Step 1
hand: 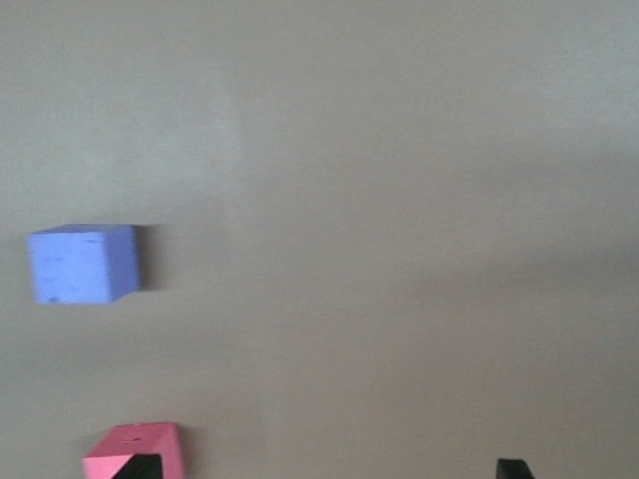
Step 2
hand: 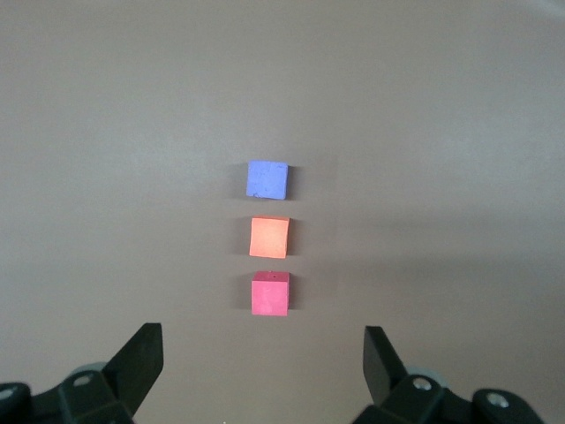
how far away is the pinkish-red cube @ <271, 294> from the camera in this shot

570 mm

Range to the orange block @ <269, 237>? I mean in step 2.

564 mm

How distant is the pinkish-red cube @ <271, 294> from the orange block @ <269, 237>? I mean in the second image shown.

96 mm

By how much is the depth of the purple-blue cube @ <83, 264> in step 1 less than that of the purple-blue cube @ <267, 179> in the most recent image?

82 mm

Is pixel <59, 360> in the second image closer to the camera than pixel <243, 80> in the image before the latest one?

No

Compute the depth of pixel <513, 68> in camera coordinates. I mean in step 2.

571 mm

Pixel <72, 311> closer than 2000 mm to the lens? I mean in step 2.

Yes

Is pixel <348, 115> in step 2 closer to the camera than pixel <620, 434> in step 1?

No

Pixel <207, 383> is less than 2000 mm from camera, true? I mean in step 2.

Yes

